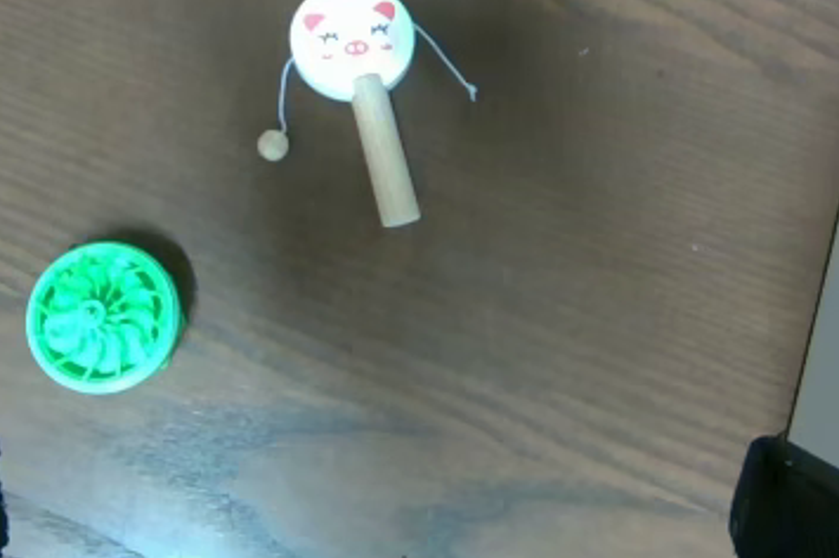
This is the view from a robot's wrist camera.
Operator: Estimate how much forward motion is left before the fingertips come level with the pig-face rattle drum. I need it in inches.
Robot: 9.2 inches
